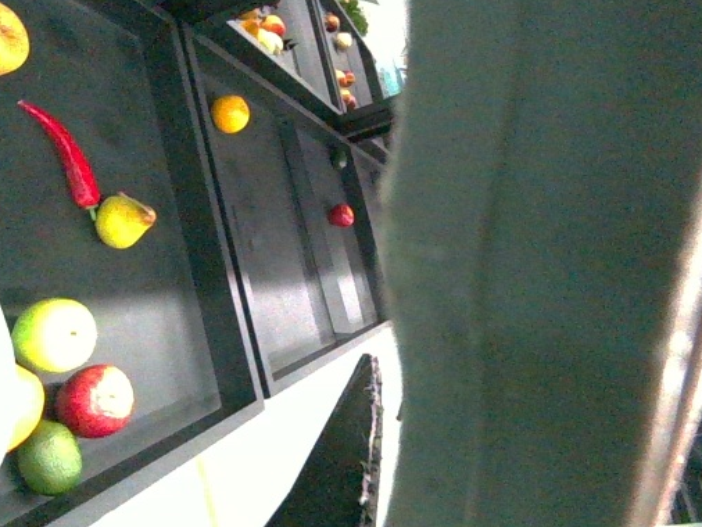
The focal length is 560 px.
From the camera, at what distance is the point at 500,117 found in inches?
2.67

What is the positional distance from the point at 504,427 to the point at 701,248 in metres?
0.034

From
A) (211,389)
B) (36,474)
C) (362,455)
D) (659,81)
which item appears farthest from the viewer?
(211,389)

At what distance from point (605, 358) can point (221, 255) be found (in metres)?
0.887

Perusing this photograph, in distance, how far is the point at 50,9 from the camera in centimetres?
75.3

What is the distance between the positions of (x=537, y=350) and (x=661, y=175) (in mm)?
26

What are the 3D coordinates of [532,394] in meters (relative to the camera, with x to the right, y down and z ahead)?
(0.024, 0.018, 0.075)

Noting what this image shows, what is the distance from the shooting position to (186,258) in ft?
3.023

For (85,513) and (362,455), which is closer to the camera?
(362,455)

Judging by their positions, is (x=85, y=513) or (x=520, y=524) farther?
(x=85, y=513)

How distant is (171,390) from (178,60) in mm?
564

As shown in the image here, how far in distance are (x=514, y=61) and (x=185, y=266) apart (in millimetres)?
895

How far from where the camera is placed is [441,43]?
6.8cm

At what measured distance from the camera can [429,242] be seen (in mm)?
76

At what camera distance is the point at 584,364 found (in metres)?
0.073

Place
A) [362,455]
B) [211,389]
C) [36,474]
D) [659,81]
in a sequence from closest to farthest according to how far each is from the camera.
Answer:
[659,81]
[362,455]
[36,474]
[211,389]

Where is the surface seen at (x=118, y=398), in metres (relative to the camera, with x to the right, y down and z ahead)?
(-0.261, 0.152, 0.614)

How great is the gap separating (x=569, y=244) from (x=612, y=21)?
2.6 cm

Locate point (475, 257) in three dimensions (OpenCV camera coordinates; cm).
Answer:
(1.6, -0.1, 7.3)

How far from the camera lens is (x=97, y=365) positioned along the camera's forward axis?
62.2cm

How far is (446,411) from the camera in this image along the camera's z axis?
8.1 cm

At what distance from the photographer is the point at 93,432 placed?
1.955 ft

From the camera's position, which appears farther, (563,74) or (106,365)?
(106,365)
